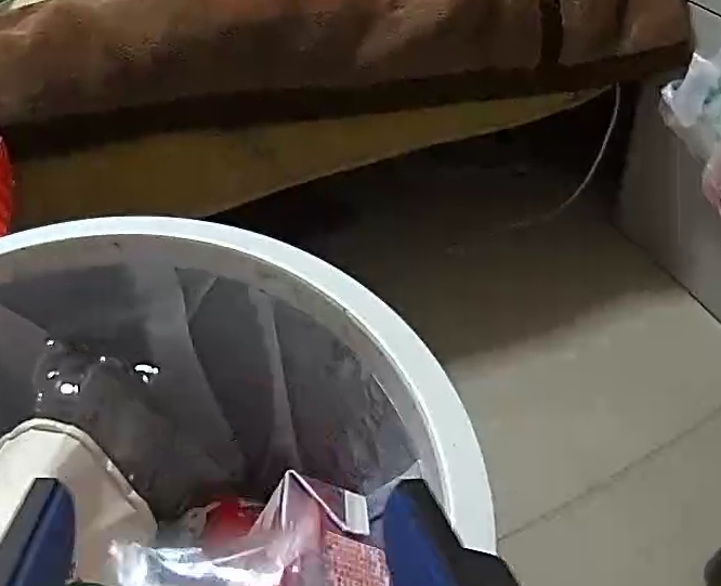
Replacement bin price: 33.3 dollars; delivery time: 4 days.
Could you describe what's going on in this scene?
A round bin stands on a tiled floor, with some cartons and clear plastic wrapping inside it. The dark blue tips of a gripper reach in from the bottom of the view. Behind the bin, a thick brown cloth hangs over something low, with a shadowy gap underneath.
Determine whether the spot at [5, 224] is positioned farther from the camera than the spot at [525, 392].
Nope
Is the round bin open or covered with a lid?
Open, with no lid on
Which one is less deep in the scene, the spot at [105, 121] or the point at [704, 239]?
The spot at [105, 121]
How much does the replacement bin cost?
The replacement bin costs 33.3 dollars.
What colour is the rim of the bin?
White
